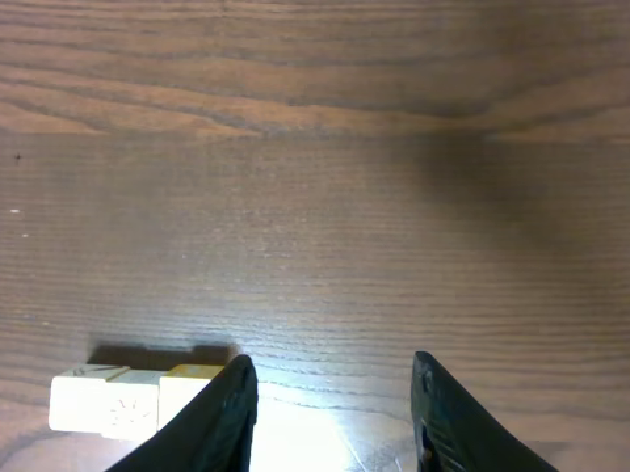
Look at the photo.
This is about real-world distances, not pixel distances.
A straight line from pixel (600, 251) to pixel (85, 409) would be 31.1 cm long.
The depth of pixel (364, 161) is 26.4 cm.
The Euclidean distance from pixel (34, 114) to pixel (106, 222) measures 8.9 cm.
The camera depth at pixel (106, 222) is 27.4 cm.
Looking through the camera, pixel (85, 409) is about 23.7 cm away.
